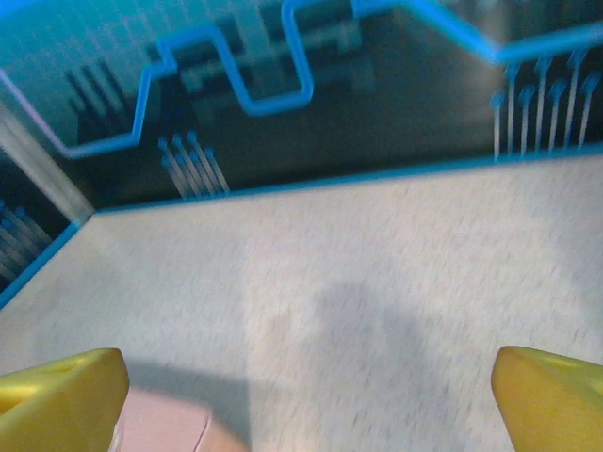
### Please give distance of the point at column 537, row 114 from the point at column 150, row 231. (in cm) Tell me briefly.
Best guess: 70.1 cm.

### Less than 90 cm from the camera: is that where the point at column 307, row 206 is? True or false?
true

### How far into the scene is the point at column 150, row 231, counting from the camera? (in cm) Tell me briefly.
74.0 cm.

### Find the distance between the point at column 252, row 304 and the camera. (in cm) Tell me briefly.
Around 49.7 cm.

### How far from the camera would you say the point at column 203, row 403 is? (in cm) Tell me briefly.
40.7 cm from the camera.

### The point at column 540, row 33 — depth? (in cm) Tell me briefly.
Around 46.3 cm.

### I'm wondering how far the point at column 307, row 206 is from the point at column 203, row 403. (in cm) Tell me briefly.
I get 34.2 cm.

